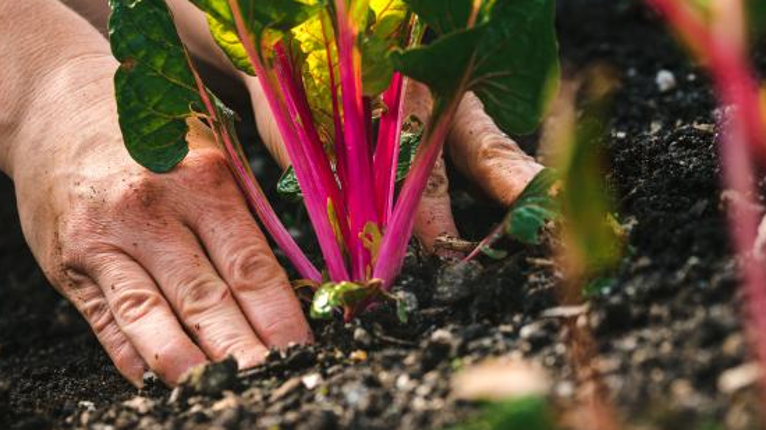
**Question:** Which has the lower depth value, the pink stalk at pixel (283, 124) or the small rock at pixel (500, 380)?
**Answer:** small rock

**Question:** Could you estimate how far the pink stem at pixel (353, 109) is from the camera? [mm] Just the number.
**Answer:** 792

**Question:** need distance the green leaf at pixel (148, 68) to the small rock at pixel (500, 380)
[mm] Just the number.
**Answer:** 292

**Question:** Please report the distance between the lens and the spot at (715, 320). [mm] Just the number.
**Answer:** 666

